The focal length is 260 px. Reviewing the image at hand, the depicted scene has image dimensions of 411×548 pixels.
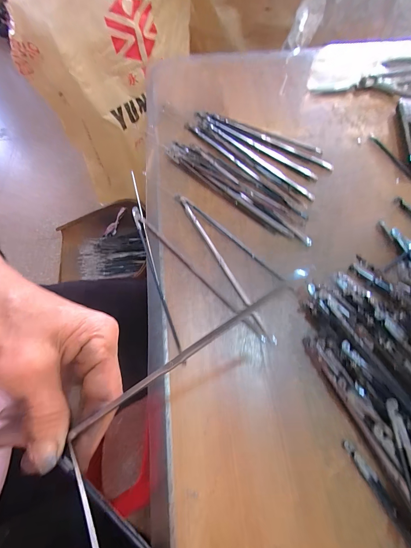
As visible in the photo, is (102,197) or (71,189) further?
(71,189)

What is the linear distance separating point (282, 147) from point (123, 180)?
2.287 feet

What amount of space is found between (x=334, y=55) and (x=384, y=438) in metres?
0.534

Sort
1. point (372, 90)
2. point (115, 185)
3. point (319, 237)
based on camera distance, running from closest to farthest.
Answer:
1. point (319, 237)
2. point (372, 90)
3. point (115, 185)

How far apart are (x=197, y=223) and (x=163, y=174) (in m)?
0.088

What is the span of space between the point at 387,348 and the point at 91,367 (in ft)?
0.674

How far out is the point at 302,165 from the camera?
12.68 inches

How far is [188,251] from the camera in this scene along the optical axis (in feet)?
0.885

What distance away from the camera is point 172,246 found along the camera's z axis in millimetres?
270

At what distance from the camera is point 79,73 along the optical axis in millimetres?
546

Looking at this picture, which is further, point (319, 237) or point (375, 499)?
point (319, 237)

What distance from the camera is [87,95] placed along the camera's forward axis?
0.583 m

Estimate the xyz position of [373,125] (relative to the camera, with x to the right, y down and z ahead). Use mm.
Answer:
(229, -202, 358)

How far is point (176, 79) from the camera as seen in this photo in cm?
38.9

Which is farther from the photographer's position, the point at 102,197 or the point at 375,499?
the point at 102,197

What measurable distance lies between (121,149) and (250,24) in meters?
0.468

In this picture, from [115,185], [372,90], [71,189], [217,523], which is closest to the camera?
[217,523]

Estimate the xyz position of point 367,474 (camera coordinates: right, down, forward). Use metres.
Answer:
(0.112, 0.138, 0.181)

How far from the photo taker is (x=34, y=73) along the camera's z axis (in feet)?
1.879

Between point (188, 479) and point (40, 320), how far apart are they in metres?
0.149

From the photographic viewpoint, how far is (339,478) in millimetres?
183

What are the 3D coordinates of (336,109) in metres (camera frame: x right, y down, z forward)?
(0.182, -0.228, 0.365)

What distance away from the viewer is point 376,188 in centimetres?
31.3
